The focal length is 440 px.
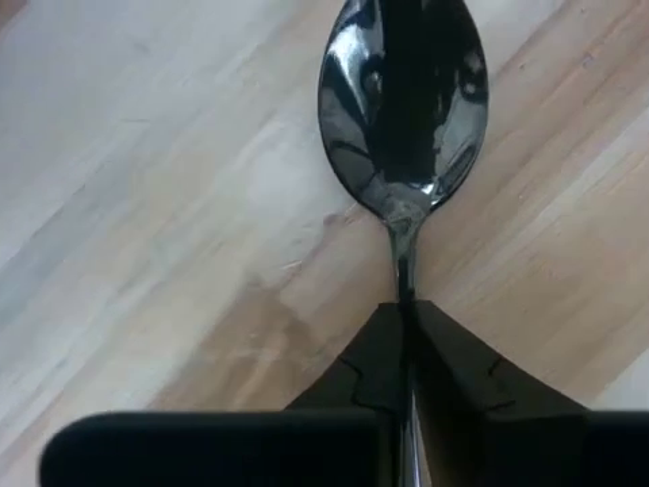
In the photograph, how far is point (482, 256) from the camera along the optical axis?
0.339ft

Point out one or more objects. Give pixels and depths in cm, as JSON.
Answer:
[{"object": "spoon", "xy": [404, 100], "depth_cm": 9.8}]

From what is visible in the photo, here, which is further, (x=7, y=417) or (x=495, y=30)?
(x=7, y=417)

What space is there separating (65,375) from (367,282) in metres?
0.082

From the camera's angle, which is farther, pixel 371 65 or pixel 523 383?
pixel 371 65

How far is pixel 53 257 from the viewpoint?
4.66 inches

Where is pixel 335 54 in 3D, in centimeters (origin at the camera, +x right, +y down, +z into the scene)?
(0.3, -4.3, 9.9)

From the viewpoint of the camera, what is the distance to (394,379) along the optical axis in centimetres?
6.6

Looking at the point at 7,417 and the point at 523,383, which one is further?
the point at 7,417

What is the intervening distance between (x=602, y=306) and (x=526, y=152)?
0.137ft

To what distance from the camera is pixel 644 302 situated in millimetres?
98

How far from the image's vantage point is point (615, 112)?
0.321 feet

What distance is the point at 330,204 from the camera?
0.108 m

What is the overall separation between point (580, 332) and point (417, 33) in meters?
0.081

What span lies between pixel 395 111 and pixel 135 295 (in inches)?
3.10

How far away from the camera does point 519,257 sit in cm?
10.2

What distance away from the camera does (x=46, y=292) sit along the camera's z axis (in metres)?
0.119

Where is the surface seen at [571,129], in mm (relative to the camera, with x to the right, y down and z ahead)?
(59, -28, 99)
